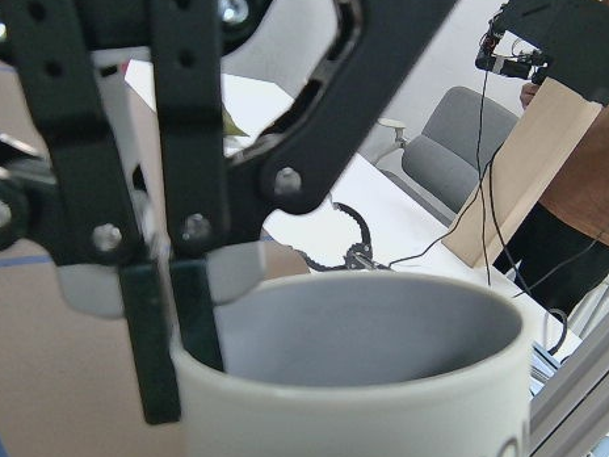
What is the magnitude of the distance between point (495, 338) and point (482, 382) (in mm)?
29

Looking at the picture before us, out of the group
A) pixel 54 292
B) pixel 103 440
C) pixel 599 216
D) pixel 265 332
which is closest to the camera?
pixel 265 332

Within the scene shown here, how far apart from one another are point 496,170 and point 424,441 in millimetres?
1171

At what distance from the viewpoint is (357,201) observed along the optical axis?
1.29 m

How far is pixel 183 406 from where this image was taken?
13.0 cm

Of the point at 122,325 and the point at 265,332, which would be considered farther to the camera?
the point at 122,325

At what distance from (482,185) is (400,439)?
3.859 ft

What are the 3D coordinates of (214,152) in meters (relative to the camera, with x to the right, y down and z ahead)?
(-0.018, -0.015, 0.120)

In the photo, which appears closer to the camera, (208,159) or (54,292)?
(208,159)

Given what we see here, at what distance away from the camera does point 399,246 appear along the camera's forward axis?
1.19 meters

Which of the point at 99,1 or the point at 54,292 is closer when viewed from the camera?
the point at 99,1

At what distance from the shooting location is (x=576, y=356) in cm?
50.4

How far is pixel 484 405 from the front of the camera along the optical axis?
0.12 metres

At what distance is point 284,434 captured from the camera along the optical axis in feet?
0.36

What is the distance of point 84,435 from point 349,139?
1.293ft

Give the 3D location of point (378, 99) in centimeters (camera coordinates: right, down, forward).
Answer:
(1.5, -2.7, 12.5)

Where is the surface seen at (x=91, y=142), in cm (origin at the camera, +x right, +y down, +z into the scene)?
(-4.0, -1.6, 11.7)

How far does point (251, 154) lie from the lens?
0.429 feet

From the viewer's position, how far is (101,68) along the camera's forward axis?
117 mm

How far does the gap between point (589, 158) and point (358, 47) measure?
1.47 m

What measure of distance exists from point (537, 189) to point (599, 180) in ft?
1.05

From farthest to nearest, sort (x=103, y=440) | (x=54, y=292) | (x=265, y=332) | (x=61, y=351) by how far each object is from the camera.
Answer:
(x=54, y=292) → (x=61, y=351) → (x=103, y=440) → (x=265, y=332)

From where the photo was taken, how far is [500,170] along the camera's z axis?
47.46 inches
